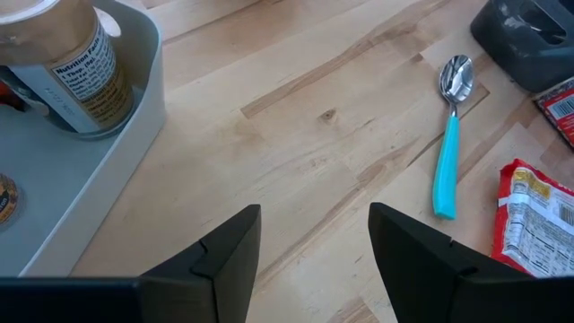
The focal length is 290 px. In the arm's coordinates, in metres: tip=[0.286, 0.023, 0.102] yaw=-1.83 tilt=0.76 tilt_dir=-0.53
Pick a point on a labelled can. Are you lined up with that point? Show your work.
Labelled can: pixel (56, 48)
Where the gripper would land, going straight down: (265, 246)
Offset right in the picture: about -0.116 m
Offset up in the picture: about 0.077 m
Picture right, in the arm's axes = (cos(yaw), sin(yaw)) = (cos(-1.83), sin(-1.83)) = (-0.256, -0.967)
Picture up, in the arm's axes = (-sin(yaw), cos(yaw)) = (0.967, -0.256)
Move = offset right * picture right + offset up * picture up = -0.116 * (-0.256, -0.967) + 0.077 * (0.967, -0.256) = (0.104, 0.092) m
Goal = tip + move = (0.286, 0.023) + (0.104, 0.092) = (0.390, 0.115) m
Length of the move = sqrt(0.104^2 + 0.092^2) = 0.139 m
Lined up (within 0.02 m)? 0.139 >= 0.02, so no
